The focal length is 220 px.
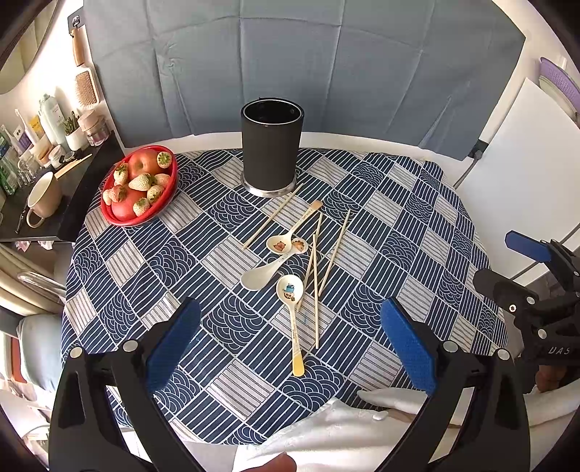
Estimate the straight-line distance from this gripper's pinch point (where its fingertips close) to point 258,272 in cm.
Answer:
21.7

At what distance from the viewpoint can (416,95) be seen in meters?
0.433

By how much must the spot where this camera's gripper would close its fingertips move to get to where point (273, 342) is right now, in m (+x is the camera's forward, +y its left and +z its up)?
(0.169, 0.022, -0.120)

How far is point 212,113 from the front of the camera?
473mm

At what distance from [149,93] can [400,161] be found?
0.680 meters

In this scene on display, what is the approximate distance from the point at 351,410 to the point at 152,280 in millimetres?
368

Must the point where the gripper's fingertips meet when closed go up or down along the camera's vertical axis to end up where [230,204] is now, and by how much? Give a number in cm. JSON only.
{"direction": "up", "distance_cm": 9.5}

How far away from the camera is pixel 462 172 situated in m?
0.674

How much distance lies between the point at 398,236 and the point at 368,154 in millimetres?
250

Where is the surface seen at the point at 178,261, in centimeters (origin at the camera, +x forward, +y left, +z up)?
(34.9, 18.8, -4.3)

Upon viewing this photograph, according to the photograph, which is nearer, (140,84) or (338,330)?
(338,330)

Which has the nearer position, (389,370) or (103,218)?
(389,370)

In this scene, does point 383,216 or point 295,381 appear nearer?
point 295,381

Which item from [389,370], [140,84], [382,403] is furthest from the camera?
[140,84]

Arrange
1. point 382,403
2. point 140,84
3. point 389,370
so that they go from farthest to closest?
point 140,84 > point 389,370 > point 382,403

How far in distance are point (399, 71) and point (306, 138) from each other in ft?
1.019

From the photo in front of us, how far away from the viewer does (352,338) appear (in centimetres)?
31.1

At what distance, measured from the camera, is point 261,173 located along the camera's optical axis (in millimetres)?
401

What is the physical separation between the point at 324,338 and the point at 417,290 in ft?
0.664

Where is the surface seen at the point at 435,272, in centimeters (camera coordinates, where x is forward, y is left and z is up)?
(38.3, -30.2, -7.3)

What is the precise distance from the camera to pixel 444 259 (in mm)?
401

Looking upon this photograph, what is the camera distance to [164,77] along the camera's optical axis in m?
0.357

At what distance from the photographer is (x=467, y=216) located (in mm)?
481

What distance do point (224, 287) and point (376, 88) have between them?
552 millimetres

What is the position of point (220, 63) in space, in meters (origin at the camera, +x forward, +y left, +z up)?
(0.359, 0.146, 0.372)

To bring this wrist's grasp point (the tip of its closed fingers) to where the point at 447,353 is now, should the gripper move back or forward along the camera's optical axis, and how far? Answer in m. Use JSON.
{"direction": "back", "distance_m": 0.070}

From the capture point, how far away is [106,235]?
351 mm
